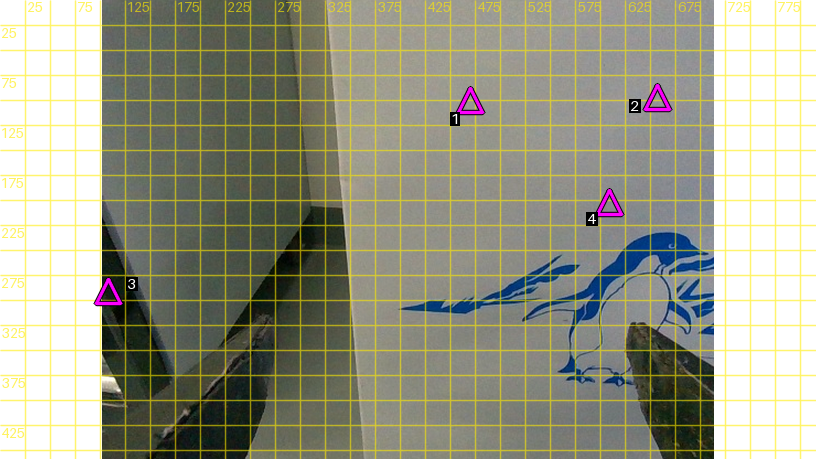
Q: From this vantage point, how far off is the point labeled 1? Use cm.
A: Looks like 23.7 cm.
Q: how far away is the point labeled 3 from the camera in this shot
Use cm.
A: I'd say 45.7 cm.
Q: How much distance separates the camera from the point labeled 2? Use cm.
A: About 22.3 cm from the camera.
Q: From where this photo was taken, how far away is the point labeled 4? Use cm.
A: Somewhere near 25.3 cm.
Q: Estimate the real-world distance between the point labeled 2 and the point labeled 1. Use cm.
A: I get 9.4 cm.
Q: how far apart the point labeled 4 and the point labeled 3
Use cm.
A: Looks like 48.3 cm.
